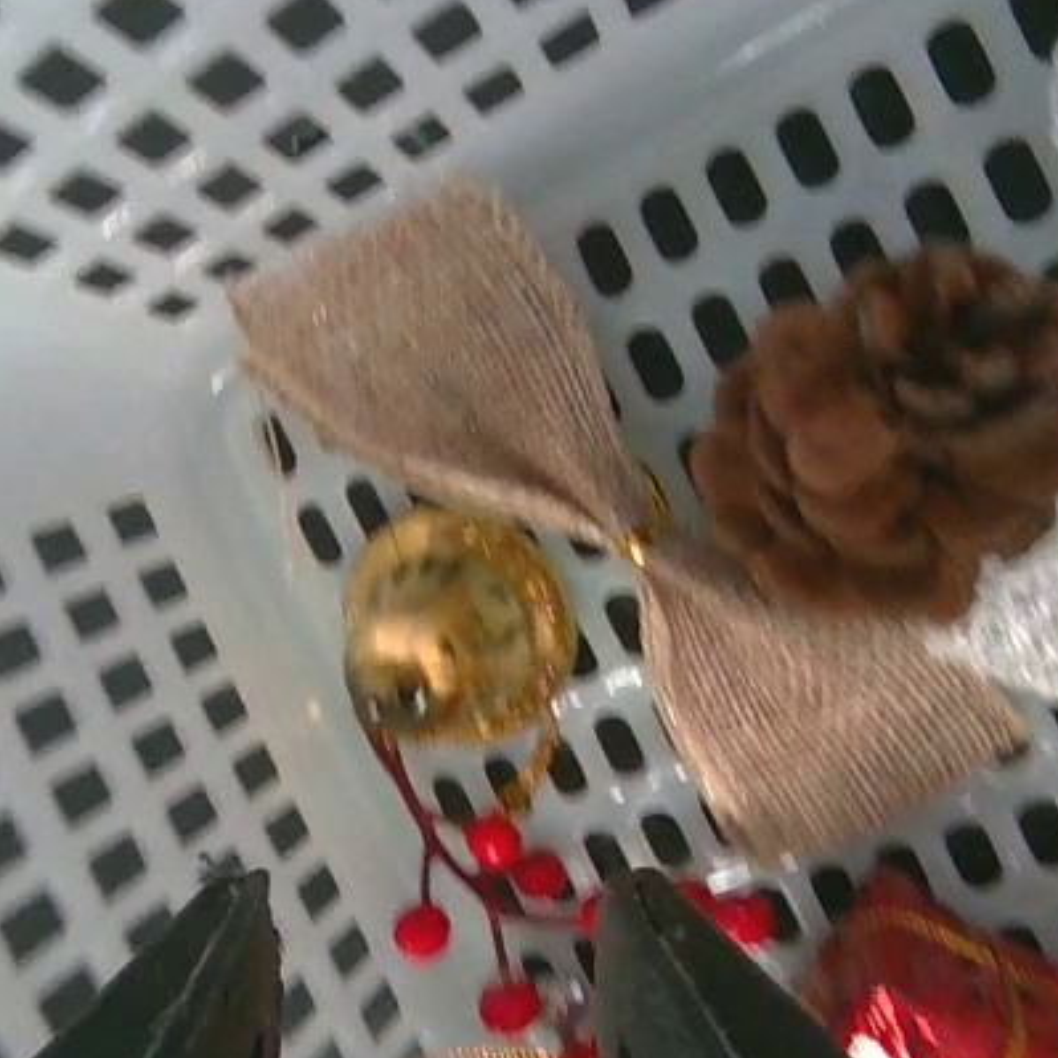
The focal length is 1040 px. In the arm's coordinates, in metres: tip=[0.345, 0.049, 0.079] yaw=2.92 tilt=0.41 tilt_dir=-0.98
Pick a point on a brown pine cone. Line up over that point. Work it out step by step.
Brown pine cone: pixel (900, 433)
Going straight down, the gripper lands at: (560, 718)
Gap right in the image ≈ 0.039 m
Gap up in the image ≈ 0.044 m
Image right, in the arm's axes = (cos(yaw), sin(yaw)) = (cos(2.92), sin(2.92)) = (-0.976, 0.220)
Image up, in the arm's axes = (-sin(yaw), cos(yaw)) = (-0.220, -0.976)
Move = gap right × image right + gap up × image up = 0.039 × (-0.976, 0.220) + 0.044 × (-0.220, -0.976) = (-0.048, -0.034) m
Goal = tip + move = (0.345, 0.049) + (-0.048, -0.034) = (0.297, 0.015) m
Length of the move = √((-0.048)² + (-0.034)²) = 0.059 m
Lined up to begin with (within 0.02 m)? 0.059 ≥ 0.02, so no
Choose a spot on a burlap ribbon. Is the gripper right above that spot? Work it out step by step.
Burlap ribbon: pixel (428, 340)
Going straight down, the gripper lands at: (560, 718)
Gap right in the image ≈ -0.016 m
Gap up in the image ≈ 0.054 m
Image right, in the arm's axes = (cos(yaw), sin(yaw)) = (cos(2.92), sin(2.92)) = (-0.976, 0.220)
Image up, in the arm's axes = (-sin(yaw), cos(yaw)) = (-0.220, -0.976)
Move = gap right × image right + gap up × image up = -0.016 × (-0.976, 0.220) + 0.054 × (-0.220, -0.976) = (0.004, -0.056) m
Goal = tip + move = (0.345, 0.049) + (0.004, -0.056) = (0.349, -0.007) m
Length of the move = √(0.004² + (-0.056)²) = 0.056 m
Lined up (within 0.02 m)? 0.056 ≥ 0.02, so no
